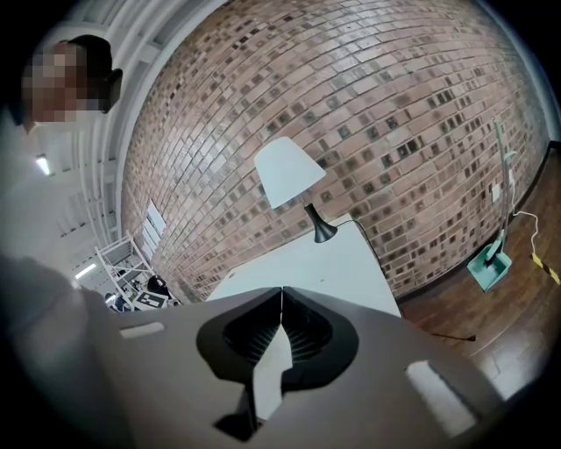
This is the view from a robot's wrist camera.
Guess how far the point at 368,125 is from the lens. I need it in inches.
The camera is 15.0in from the point at 368,125.
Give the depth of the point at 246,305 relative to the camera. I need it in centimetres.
The camera is 7.4cm from the point at 246,305.
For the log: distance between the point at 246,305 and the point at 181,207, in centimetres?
It comes to 101.2cm.
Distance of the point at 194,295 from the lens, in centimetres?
That's 129.6cm.
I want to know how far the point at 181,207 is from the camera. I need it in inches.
31.4in from the camera.
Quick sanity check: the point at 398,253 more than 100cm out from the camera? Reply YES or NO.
NO
